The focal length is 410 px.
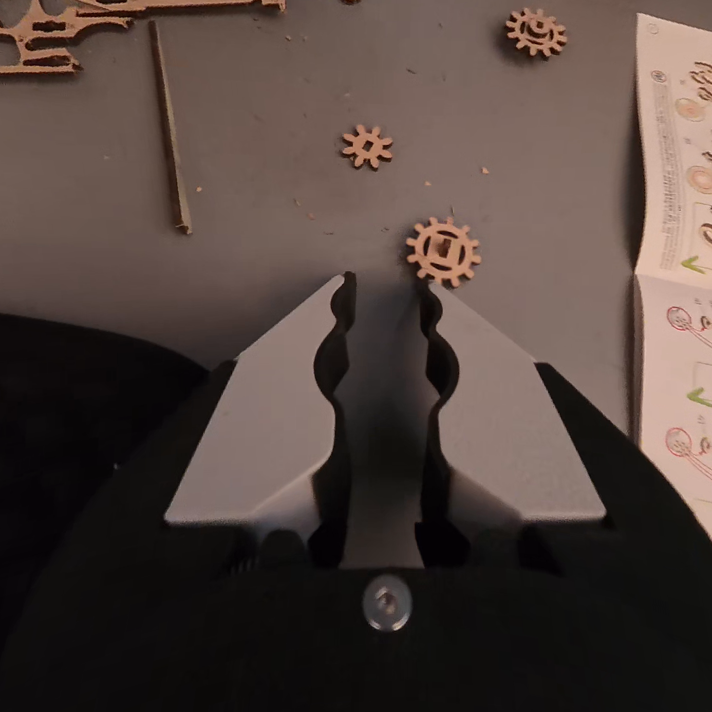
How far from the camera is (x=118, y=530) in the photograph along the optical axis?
6.8 cm

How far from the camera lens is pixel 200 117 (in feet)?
0.549

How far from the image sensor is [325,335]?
104 mm

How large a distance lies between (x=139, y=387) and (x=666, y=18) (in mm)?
298

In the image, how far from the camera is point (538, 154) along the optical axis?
6.62 inches

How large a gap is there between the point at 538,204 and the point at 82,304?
0.582 feet

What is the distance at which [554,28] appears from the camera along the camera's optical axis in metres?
0.171

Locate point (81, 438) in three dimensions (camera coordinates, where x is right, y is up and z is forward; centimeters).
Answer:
(-7.4, -2.1, 12.4)

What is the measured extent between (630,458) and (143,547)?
7.9 centimetres

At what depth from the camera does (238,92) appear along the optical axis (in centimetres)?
17.0

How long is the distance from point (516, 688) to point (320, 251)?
0.138m

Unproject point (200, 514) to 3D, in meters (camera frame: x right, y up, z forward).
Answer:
(-0.023, -0.024, 0.069)

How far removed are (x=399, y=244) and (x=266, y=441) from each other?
105mm

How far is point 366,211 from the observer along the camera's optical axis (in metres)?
0.161

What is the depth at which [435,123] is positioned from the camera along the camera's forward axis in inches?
6.69

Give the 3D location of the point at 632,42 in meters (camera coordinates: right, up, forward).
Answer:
(0.141, 0.160, 0.182)

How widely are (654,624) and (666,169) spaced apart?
0.607ft

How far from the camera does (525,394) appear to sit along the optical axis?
0.275 feet
